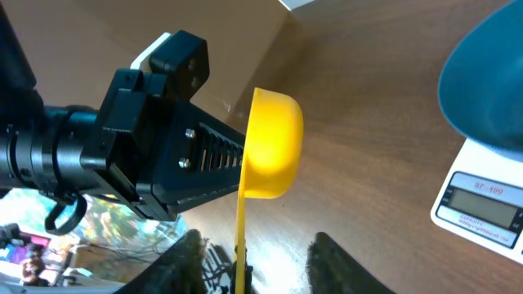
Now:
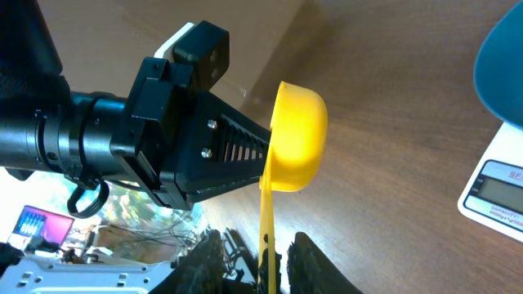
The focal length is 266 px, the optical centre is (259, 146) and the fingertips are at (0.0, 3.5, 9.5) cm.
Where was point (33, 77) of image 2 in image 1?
[4, 92]
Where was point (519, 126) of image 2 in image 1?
[480, 142]
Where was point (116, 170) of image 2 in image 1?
[94, 184]
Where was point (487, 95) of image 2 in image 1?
[450, 112]
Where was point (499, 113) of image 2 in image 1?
[462, 129]
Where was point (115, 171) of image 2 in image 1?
[93, 184]
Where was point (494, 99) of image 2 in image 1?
[457, 115]
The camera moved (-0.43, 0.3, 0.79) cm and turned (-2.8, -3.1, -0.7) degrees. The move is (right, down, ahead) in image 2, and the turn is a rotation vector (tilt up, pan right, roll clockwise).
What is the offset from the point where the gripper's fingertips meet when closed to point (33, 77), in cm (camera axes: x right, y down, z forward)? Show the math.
Match in image 1: (4, 92)
Lens distortion: small
Corrected for the turn = (4, 92) rotated by (2.8, 3.1, 0.7) degrees = (28, 78)
Disparity in x = 28 - 33 = -5 px, too small to triangulate
Depth: about 14.7 cm
Right of the camera = (x - centre x) * depth / focal length = (33 - 259) * 14.7 / 266 = -12.5 cm
Down from the camera = (y - centre y) * depth / focal length = (77 - 146) * 14.7 / 266 = -3.8 cm
From the fingertips = (right, down, depth) - fingertips = (-12.5, -3.8, 14.7) - (0.0, 3.5, 9.5) = (-12.5, -7.3, 5.2) cm
Is that point where the fingertips would close? no
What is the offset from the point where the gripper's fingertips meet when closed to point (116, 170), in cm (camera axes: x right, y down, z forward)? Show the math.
Match in image 1: (94, 184)
Lens distortion: small
Corrected for the turn = (94, 184) rotated by (2.8, 3.1, 0.7) degrees = (114, 168)
Disparity in x = 114 - 116 = -2 px, too small to triangulate
Depth: about 16.3 cm
Right of the camera = (x - centre x) * depth / focal length = (116 - 259) * 16.3 / 266 = -8.8 cm
Down from the camera = (y - centre y) * depth / focal length = (170 - 146) * 16.3 / 266 = 1.5 cm
From the fingertips = (right, down, depth) - fingertips = (-8.8, 1.5, 16.3) - (0.0, 3.5, 9.5) = (-8.8, -2.0, 6.8) cm
Is that point where the fingertips would close? no
